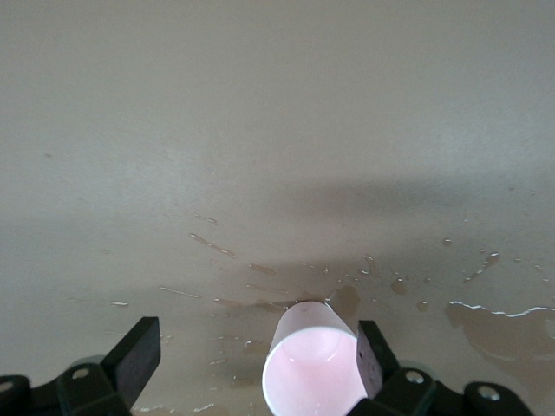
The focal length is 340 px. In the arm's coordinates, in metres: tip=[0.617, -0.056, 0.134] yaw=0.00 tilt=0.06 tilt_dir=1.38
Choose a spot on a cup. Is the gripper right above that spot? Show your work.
Cup: pixel (318, 390)
Spot straight below the gripper: (267, 275)
Offset right in the picture ≈ 0.041 m
Offset up in the picture ≈ -0.084 m
Picture right, in the arm's axes = (cos(yaw), sin(yaw)) = (cos(0.00), sin(0.00)) = (1.000, 0.000)
Picture up, in the arm's axes = (-sin(yaw), cos(yaw)) = (0.000, 1.000)
Move = offset right × picture right + offset up × picture up = 0.041 × (1.000, 0.000) + (-0.084) × (0.000, 1.000) = (0.041, -0.084) m
Goal = tip + move = (0.617, -0.056) + (0.041, -0.084) = (0.658, -0.140) m
Length of the move = √(0.041² + (-0.084)²) = 0.093 m
Lined up (within 0.02 m)? 0.093 ≥ 0.02, so no
